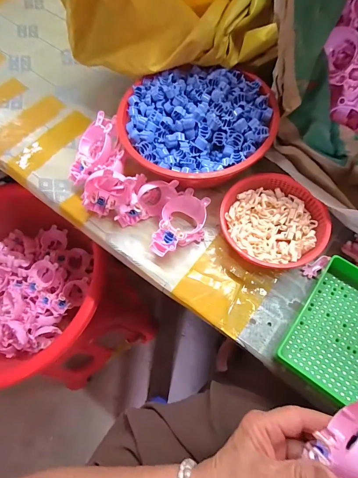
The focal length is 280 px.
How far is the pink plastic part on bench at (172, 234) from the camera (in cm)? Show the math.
Edge pixels: (188, 188), (163, 256)
Actual size: about 10.3 cm
Apparent size = sqrt((188 - 163)^2 + (256 - 188)^2) = 72 px
Depth = focal length * actual size / apparent size = 280 * 10.3 / 72 = 40.1 cm
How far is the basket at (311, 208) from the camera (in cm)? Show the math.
Edge pixels: (219, 221), (331, 221)
Actual size: about 15.3 cm
Apparent size = 331 - 219 = 112 px
Depth = focal length * actual size / apparent size = 280 * 15.3 / 112 = 38.2 cm
